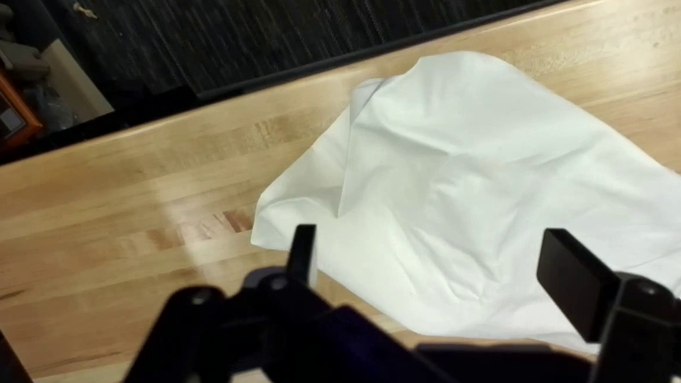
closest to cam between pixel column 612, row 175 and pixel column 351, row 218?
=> pixel column 612, row 175
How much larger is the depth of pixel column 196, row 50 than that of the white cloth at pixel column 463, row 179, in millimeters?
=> 1169
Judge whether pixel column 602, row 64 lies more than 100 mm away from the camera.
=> Yes
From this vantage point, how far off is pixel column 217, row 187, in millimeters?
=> 447
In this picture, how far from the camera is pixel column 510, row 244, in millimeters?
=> 313
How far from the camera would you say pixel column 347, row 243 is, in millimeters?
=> 359
